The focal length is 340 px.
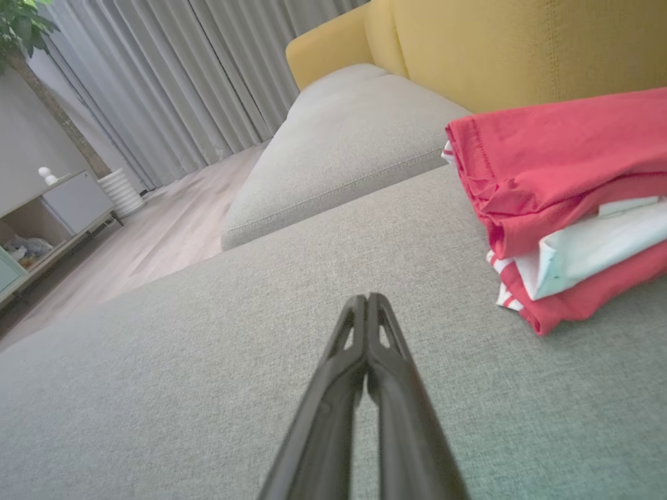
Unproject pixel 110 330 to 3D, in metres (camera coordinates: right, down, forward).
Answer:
(-0.236, 0.086, 0.372)

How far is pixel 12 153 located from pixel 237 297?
3300mm

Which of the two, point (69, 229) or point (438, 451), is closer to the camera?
point (438, 451)

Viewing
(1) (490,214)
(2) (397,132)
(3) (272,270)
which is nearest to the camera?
(1) (490,214)

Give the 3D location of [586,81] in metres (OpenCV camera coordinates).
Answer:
(0.350, -0.235, 0.453)

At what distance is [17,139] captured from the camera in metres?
2.701

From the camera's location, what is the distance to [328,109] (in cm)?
111.9

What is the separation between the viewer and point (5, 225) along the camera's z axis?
238.3 cm

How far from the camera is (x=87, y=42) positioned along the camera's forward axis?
3.282m

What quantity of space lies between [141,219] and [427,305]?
3098mm

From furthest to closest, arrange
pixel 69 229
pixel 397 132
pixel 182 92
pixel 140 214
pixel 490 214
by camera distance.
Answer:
pixel 182 92 → pixel 140 214 → pixel 69 229 → pixel 397 132 → pixel 490 214

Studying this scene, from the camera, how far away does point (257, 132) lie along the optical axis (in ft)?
11.941

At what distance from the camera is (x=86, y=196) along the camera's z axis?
2677mm

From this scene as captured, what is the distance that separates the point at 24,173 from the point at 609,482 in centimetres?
353.4

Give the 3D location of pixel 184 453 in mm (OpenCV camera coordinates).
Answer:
(-84, 115, 190)

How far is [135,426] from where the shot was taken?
8.82 inches

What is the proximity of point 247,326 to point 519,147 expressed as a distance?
222 millimetres

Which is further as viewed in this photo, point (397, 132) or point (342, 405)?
point (397, 132)

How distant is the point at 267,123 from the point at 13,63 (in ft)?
6.355

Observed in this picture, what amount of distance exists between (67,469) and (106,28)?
13.424ft

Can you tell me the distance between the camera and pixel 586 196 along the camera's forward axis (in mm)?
155

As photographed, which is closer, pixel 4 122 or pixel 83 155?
pixel 4 122

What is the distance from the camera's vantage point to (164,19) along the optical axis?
3198mm
